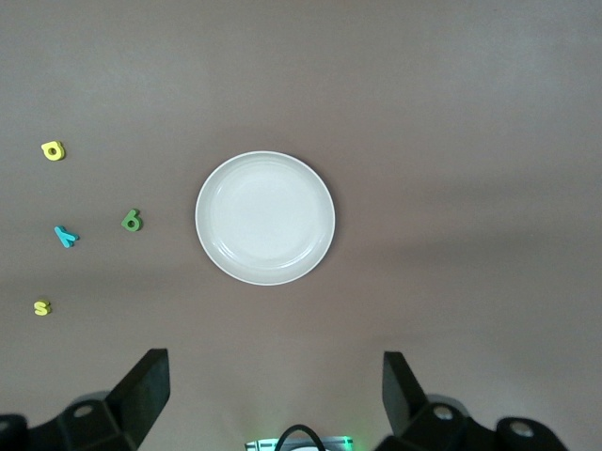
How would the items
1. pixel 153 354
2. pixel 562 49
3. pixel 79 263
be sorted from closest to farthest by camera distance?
pixel 153 354 < pixel 562 49 < pixel 79 263

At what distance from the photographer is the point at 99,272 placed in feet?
1.871

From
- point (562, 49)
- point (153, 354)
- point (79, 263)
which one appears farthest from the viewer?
point (79, 263)

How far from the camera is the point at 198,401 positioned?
2.102ft

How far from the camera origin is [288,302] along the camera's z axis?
1.901 ft

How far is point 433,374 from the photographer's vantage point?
0.613m

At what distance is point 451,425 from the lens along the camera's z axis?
3.90 inches

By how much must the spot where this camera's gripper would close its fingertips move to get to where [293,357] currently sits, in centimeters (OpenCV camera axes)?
(-0.7, 15.9, 44.6)

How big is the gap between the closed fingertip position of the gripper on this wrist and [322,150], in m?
0.386

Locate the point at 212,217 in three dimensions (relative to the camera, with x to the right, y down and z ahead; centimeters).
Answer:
(-13.3, -1.4, 53.2)

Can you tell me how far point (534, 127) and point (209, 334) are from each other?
577 mm

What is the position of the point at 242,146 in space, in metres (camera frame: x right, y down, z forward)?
(-0.086, -0.114, 0.510)

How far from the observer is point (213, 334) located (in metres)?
0.600

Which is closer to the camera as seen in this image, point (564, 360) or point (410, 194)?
point (410, 194)

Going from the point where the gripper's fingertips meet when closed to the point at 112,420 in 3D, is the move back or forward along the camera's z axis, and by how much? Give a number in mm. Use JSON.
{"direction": "back", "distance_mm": 57}

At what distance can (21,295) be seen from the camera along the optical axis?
0.584 meters

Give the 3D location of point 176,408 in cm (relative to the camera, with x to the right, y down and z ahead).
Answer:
(-22.7, 32.4, 64.6)

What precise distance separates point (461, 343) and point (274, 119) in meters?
0.462

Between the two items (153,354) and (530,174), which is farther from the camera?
(530,174)

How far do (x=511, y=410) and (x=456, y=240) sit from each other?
13.45 inches

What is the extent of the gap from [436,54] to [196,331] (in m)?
0.545

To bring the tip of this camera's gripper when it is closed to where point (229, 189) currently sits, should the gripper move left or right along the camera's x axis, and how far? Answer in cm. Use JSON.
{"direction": "left", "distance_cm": 9.4}

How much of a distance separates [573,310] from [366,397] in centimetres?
36.4

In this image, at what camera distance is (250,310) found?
0.585 meters

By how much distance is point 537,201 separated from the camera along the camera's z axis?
52.4 cm

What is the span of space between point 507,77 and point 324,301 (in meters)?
0.407

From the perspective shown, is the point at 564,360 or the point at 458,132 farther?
the point at 564,360
